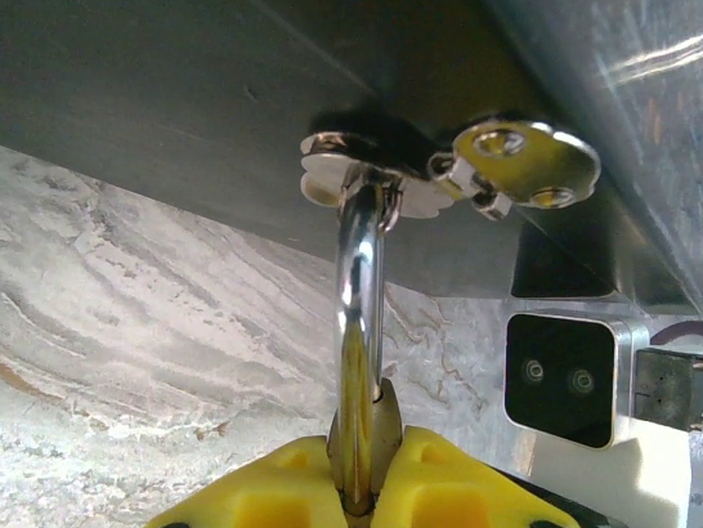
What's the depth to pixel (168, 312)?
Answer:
137 mm.
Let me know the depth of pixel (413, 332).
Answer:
227 mm.
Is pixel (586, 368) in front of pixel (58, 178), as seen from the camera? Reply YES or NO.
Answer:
NO.
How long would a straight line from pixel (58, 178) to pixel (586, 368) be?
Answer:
158 mm.
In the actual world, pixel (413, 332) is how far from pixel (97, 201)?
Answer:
147 mm.
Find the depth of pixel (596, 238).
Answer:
93 mm.
